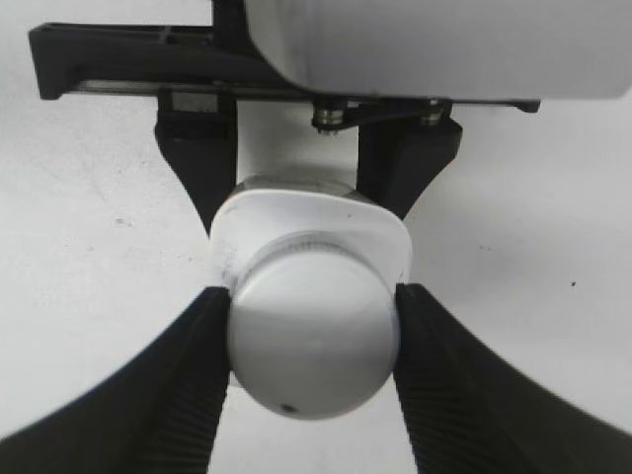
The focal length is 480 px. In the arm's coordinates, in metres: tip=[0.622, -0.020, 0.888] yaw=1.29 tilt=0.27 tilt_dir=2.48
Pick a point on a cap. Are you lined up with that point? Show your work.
Cap: pixel (310, 341)
Spot straight below the gripper: (313, 320)
Gap right in the picture ≈ -0.003 m
Gap up in the picture ≈ 0.004 m
Picture right, in the arm's axes = (cos(yaw), sin(yaw)) = (cos(1.29), sin(1.29)) = (0.277, 0.961)
Picture up, in the arm's axes = (-sin(yaw), cos(yaw)) = (-0.961, 0.277)
Move = gap right × picture right + gap up × picture up = -0.003 × (0.277, 0.961) + 0.004 × (-0.961, 0.277) = (-0.005, -0.002) m
Target = tip + move = (0.622, -0.020) + (-0.005, -0.002) = (0.617, -0.022) m
Length of the move = √((-0.005)² + (-0.002)²) = 0.005 m
Lined up (within 0.02 m)? 0.005 < 0.02, so yes
